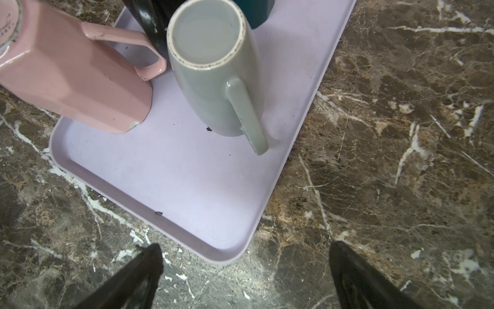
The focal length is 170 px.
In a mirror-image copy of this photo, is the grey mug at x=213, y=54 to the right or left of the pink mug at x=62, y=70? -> left
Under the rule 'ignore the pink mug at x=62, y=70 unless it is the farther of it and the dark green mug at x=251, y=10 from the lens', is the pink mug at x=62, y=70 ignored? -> yes
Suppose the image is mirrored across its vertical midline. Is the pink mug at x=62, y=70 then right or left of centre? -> right
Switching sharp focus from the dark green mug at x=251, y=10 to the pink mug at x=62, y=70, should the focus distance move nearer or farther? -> nearer
